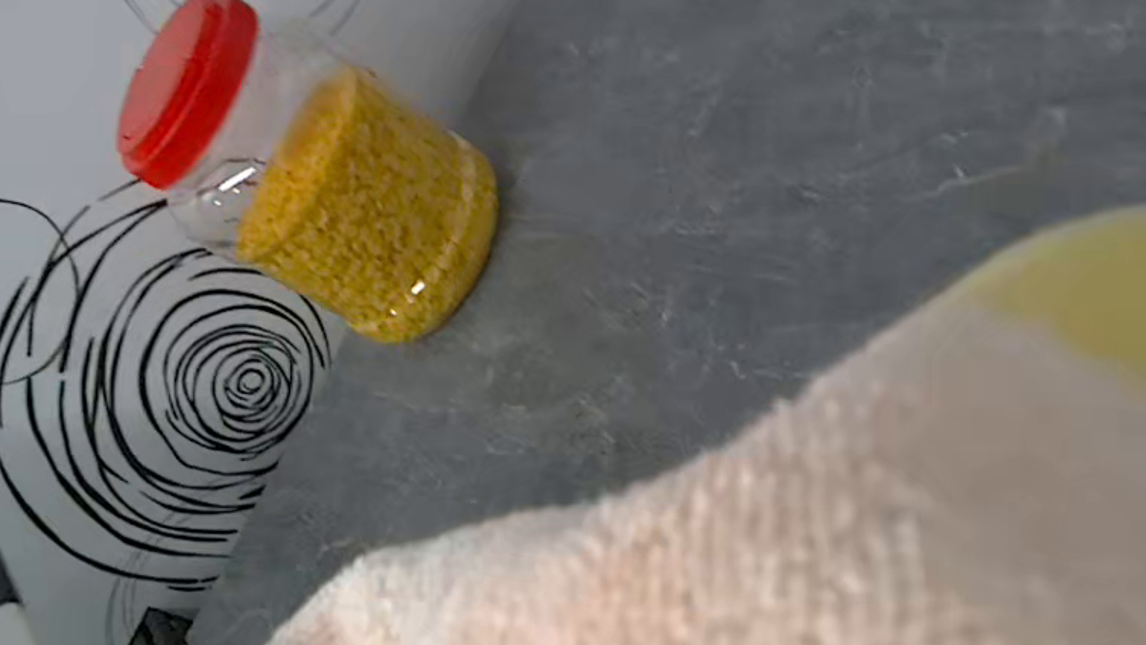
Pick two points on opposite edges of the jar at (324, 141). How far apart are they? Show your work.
Actual size ~ 12.3 cm
Opposite edges: (254, 267), (365, 69)
Size in the image = sqrt((365 - 254)**2 + (267 - 69)**2) = 227 px
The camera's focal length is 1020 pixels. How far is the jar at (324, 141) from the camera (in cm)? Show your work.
Depth = focal length * actual size / size in the image = 1020 * 12.3 / 227 = 55.3 cm
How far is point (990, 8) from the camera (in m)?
0.43
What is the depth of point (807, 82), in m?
0.49
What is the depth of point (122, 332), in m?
0.73
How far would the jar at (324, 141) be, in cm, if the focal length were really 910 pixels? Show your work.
Depth = focal length * actual size / size in the image = 910 * 12.3 / 227 = 49.3 cm
